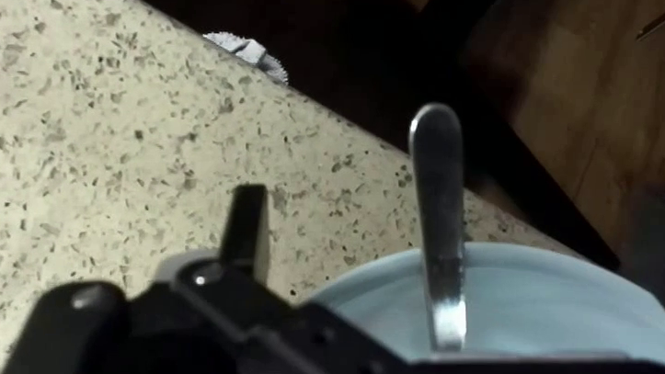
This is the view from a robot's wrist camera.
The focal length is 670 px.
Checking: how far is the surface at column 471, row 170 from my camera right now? 121.2 centimetres.
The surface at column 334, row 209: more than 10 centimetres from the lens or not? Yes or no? Yes.
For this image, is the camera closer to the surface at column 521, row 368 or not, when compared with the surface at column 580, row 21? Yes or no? Yes.
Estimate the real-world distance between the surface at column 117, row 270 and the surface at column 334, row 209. 8.0 centimetres.
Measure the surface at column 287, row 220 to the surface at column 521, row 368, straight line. 16.0 centimetres.
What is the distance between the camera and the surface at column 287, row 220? 25.1 centimetres.
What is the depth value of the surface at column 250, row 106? 25.9 centimetres.
